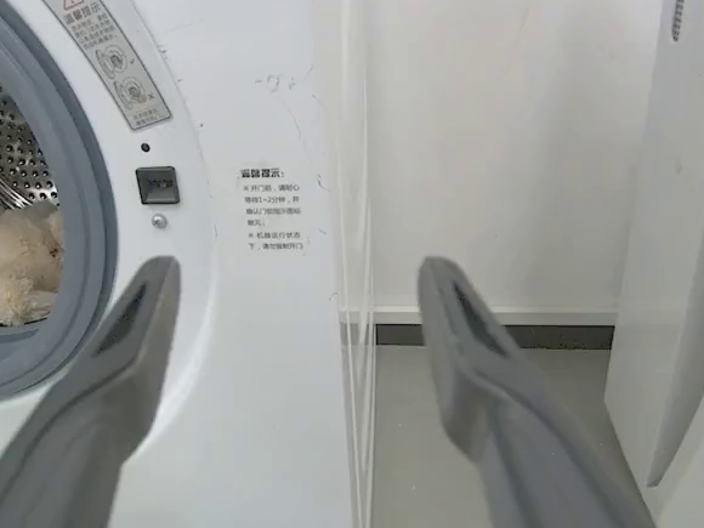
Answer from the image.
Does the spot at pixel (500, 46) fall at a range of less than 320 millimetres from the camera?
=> no
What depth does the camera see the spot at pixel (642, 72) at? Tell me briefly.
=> It's 767 millimetres away.
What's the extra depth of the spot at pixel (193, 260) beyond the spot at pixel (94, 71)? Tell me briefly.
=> Close to 50 millimetres.
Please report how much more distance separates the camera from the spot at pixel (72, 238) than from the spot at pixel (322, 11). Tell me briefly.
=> 67 millimetres.
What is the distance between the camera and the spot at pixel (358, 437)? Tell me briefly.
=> 489 millimetres, roughly.
